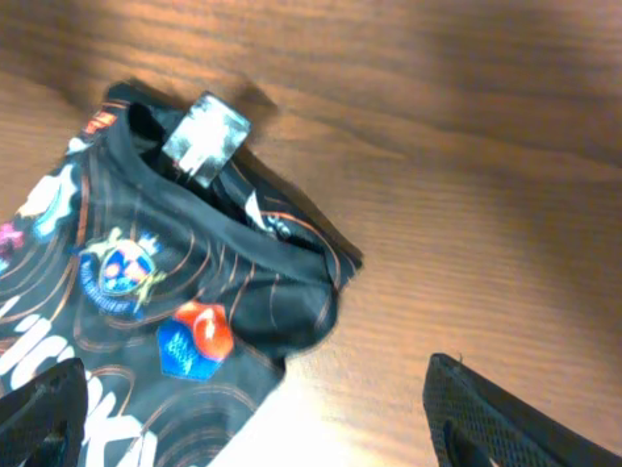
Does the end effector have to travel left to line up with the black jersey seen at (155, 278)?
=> yes
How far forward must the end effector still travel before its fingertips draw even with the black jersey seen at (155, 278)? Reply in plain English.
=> Approx. 119 millimetres.
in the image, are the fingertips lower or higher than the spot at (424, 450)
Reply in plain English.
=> In the image, the fingertips appear higher than the spot at (424, 450).
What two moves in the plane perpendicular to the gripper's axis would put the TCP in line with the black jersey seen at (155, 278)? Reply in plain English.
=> You'd move 51 millimetres left and 41 millimetres down.
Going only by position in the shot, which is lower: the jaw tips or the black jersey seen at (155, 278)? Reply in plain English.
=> The jaw tips are lower in the shot.
